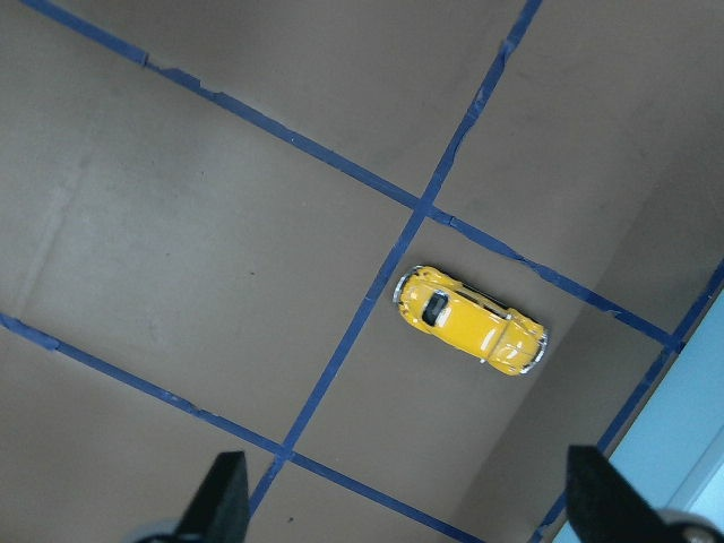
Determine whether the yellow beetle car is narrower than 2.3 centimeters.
No
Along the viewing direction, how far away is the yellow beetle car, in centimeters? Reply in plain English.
41 centimeters or so.
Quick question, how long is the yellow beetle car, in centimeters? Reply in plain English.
close to 13 centimeters
